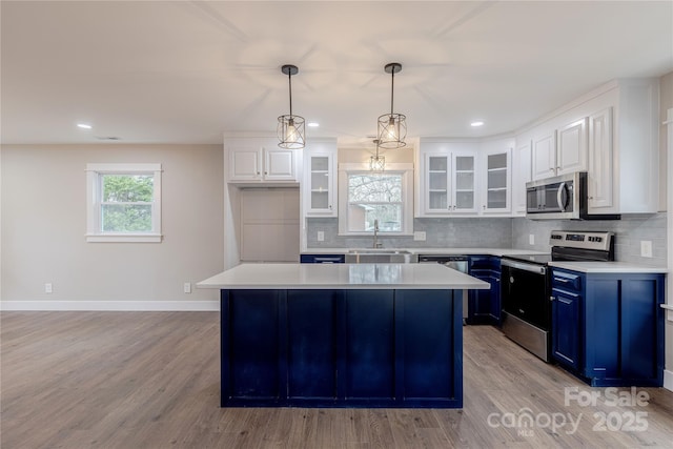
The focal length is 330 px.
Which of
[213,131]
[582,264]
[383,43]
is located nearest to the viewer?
[383,43]

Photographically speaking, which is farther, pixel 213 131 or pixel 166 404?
pixel 213 131

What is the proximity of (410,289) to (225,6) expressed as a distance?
6.57 feet

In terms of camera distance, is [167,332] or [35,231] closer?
[167,332]

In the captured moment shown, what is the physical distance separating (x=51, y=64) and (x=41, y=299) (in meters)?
3.99

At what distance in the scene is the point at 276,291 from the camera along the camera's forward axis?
231 cm

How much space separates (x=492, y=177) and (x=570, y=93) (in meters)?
1.56

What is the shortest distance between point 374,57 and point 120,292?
478cm

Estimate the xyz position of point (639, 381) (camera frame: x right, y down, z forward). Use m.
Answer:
(2.35, 1.21, 2.59)

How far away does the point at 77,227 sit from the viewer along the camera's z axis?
16.0 ft

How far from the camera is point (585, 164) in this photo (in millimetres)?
2996

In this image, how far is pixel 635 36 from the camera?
2.08 meters

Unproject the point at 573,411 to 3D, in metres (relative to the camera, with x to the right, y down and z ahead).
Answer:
(1.61, 1.27, 2.27)

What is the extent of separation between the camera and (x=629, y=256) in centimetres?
288

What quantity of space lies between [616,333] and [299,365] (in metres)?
2.46

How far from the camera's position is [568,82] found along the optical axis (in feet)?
9.04

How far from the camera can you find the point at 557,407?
2.32 metres

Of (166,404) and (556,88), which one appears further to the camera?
(556,88)

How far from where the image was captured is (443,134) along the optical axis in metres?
4.32

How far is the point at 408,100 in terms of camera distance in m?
3.14

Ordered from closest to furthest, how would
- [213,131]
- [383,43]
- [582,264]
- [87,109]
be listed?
[383,43] → [582,264] → [87,109] → [213,131]

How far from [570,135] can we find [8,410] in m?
5.03

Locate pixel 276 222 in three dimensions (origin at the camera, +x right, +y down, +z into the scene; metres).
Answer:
(-0.87, -0.03, 4.80)
